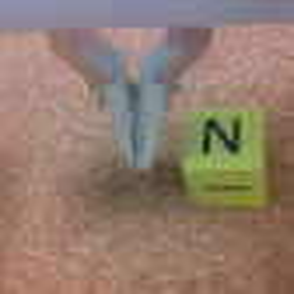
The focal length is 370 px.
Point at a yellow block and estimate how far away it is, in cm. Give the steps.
Position in the image: (225, 162)
Opposite edges: (187, 157), (264, 157)
Span in pixels = 264 - 187 = 77 px
Physical span ≈ 3.0 cm
Depth = focal length * physical span / span in pixels = 370 * 3.0 / 77 = 14.4 cm
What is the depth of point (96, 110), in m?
0.24
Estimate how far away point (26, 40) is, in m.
0.30
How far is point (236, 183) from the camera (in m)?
0.15
